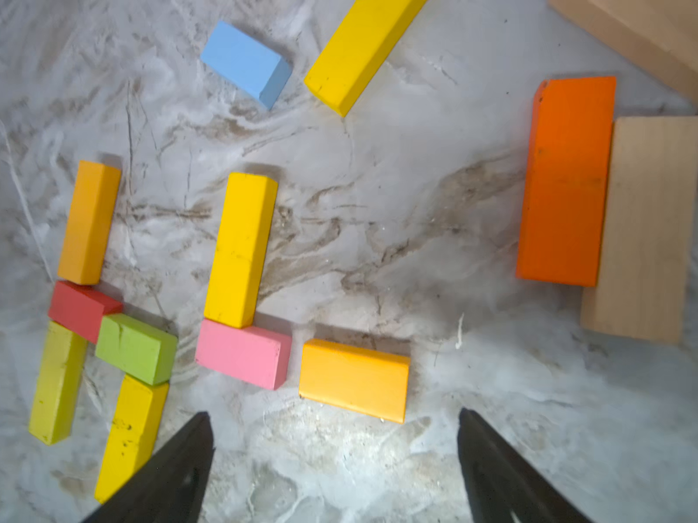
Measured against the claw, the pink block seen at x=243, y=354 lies left.
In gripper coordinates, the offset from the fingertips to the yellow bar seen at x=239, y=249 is 62 mm left, 11 mm up and 105 mm forward.
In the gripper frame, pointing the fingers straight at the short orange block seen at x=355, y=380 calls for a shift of 9 mm right and 37 mm down.
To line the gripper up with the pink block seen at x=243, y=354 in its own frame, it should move 59 mm left and 41 mm down.
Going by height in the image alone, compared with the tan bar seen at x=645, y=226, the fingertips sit lower.
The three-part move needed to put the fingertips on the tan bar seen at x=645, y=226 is 131 mm right, 44 mm up and 57 mm forward.
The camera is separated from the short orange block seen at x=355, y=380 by 159 mm.
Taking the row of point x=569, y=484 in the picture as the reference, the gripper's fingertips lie above it.
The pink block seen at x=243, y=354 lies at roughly 180 mm from the camera.
